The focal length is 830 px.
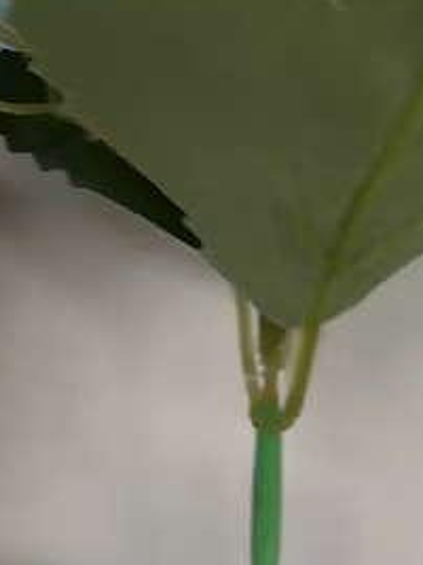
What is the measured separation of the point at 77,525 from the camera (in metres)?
0.155

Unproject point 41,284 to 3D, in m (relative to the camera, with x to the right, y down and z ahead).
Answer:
(-0.030, 0.000, 0.149)

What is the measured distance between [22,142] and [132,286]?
1.26 inches

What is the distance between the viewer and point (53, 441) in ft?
0.503

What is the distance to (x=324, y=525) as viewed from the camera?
0.157 meters

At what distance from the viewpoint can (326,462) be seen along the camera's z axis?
0.155 m

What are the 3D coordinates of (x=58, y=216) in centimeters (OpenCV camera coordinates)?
(-2.7, -1.2, 14.8)

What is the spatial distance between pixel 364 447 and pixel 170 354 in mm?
39

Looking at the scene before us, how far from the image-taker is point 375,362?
153 millimetres

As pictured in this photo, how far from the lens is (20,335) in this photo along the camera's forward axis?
0.150m

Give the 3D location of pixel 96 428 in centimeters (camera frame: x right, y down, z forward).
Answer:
(-2.0, 2.5, 15.3)

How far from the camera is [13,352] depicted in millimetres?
151

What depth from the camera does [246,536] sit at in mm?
157

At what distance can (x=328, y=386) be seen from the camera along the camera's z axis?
15.4 cm
